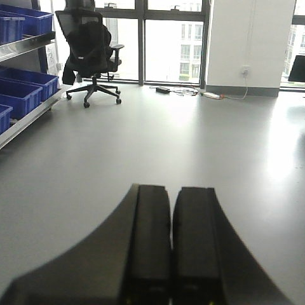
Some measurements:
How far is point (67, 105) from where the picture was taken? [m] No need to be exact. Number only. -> 3.1
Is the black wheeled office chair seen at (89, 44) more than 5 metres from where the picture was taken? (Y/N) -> N.
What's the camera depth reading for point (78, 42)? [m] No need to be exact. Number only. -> 2.9
